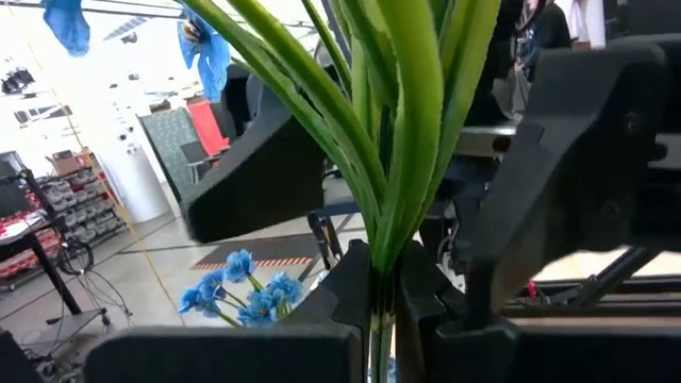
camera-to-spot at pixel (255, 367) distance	0.04 metres
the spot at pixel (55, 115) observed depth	4.65 metres
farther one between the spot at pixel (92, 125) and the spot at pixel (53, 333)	the spot at pixel (92, 125)
